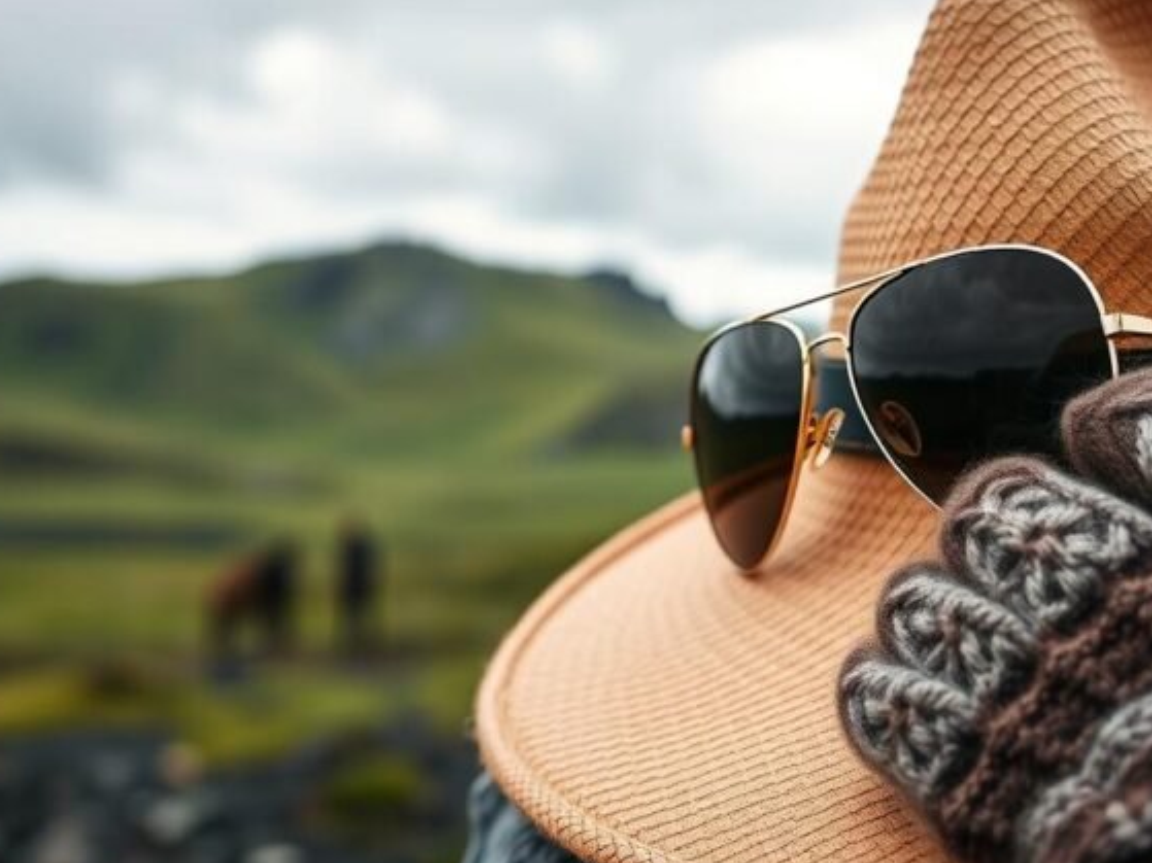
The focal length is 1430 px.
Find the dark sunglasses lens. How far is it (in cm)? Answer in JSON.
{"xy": [975, 361], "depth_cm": 30.5}
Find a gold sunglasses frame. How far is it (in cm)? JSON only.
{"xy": [1109, 324], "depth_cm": 29.4}
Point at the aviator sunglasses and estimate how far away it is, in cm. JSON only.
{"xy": [942, 380], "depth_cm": 31.2}
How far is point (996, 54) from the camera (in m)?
0.350
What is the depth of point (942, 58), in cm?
36.0
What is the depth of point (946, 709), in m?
0.241
